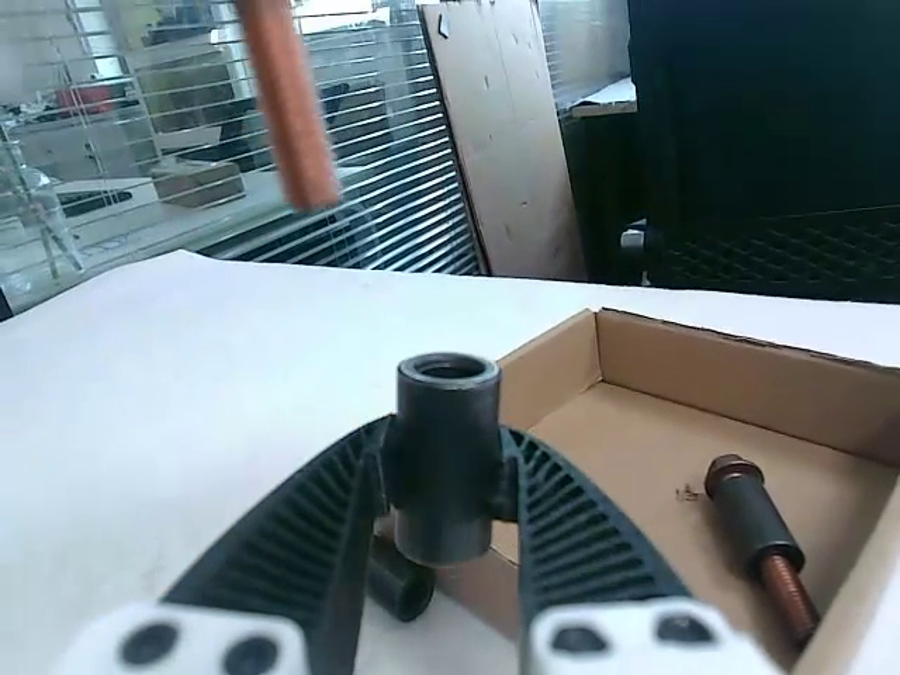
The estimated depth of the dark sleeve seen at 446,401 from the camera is 4.2in.
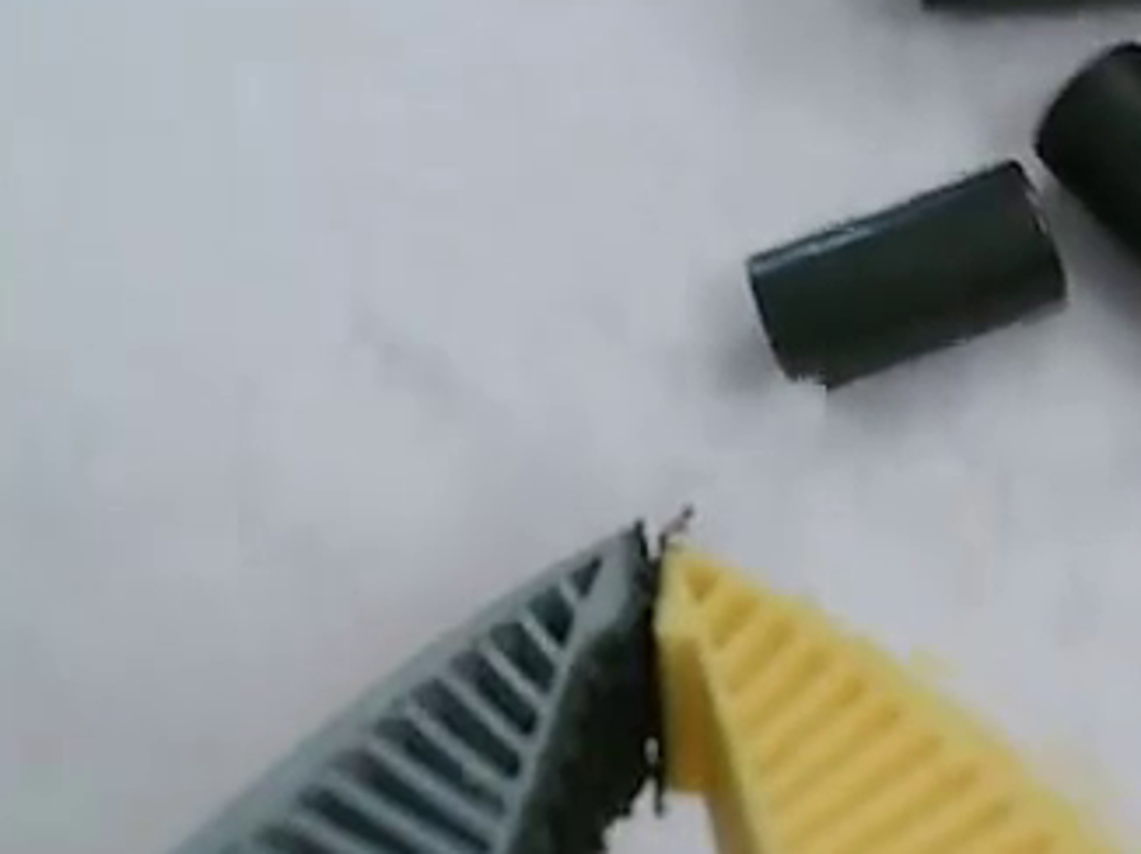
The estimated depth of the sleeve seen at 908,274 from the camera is 7.0in.
